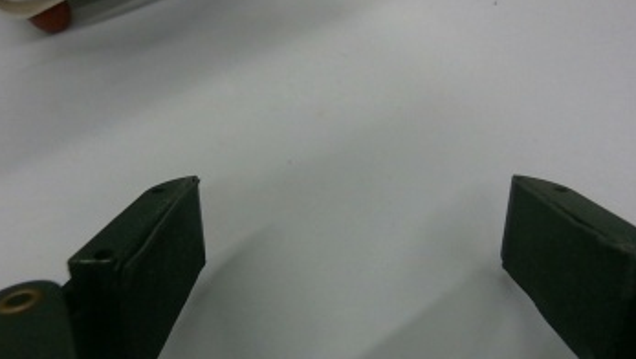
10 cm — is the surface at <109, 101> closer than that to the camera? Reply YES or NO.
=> NO
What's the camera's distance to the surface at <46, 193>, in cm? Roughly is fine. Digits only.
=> 13
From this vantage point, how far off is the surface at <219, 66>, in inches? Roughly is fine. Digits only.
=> 6
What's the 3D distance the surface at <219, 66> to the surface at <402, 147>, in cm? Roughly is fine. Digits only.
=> 8
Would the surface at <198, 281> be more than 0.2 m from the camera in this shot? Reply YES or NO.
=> NO
